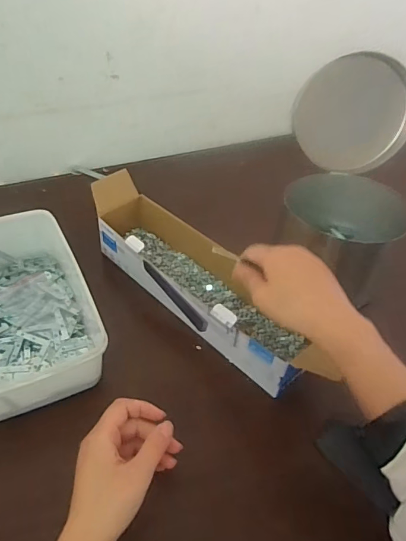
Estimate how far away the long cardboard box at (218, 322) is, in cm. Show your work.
Edges: (97, 179), (333, 380)
True size ≈ 41.1 cm
Size in the image = √((333 - 97)² + (380 - 179)²) = 310 px
Focal length ≈ 430 px
Depth = focal length · true size / size in the image = 430 · 41.1 / 310 = 57.0 cm
